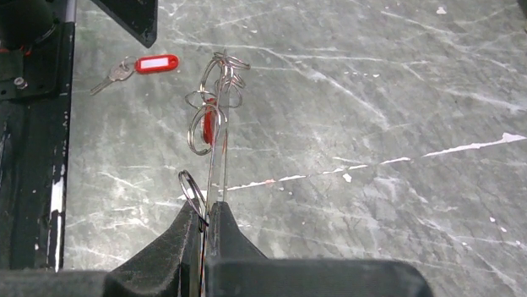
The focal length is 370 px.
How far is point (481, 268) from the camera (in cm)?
28.6
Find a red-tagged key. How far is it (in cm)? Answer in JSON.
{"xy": [165, 62], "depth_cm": 40.4}
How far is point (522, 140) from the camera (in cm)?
33.9
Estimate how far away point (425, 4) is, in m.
0.43
